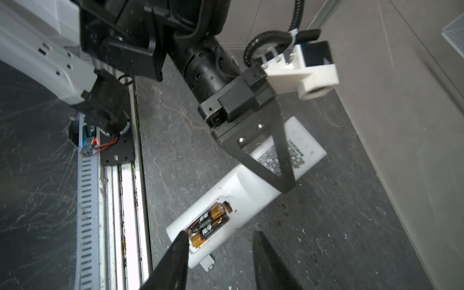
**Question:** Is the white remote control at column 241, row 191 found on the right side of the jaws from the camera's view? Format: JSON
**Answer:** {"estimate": true}

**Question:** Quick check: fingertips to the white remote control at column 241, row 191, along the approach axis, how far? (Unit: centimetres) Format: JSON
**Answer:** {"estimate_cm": 6.8}

